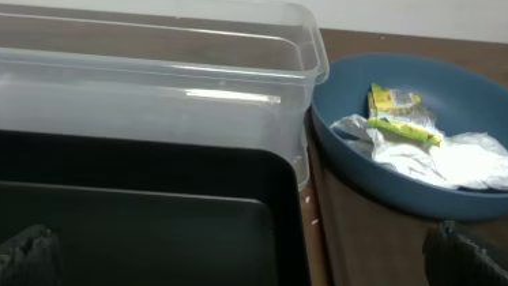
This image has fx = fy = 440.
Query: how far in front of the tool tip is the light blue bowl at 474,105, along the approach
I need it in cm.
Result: 30.2 centimeters
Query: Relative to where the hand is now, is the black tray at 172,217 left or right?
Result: Left
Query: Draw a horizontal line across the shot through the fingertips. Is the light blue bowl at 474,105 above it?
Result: Yes
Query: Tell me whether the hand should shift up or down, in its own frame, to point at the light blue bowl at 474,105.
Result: Down
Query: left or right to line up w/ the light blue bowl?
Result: Right
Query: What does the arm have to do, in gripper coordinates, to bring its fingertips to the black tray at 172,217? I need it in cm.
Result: Left: 4.7 centimeters, down: 14.2 centimeters, forward: 16.6 centimeters
